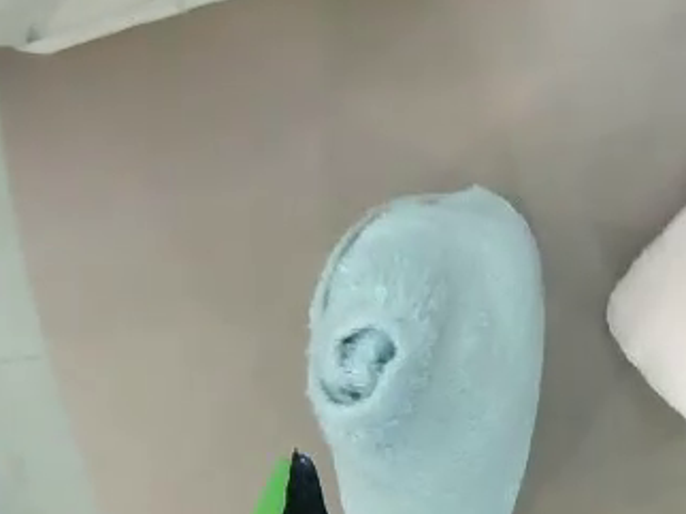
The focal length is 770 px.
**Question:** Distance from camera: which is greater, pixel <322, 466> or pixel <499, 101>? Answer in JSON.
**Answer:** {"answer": "pixel <322, 466>"}

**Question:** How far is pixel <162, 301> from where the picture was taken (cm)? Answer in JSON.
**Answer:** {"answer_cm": 38.5}

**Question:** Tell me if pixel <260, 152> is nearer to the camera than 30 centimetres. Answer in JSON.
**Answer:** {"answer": false}

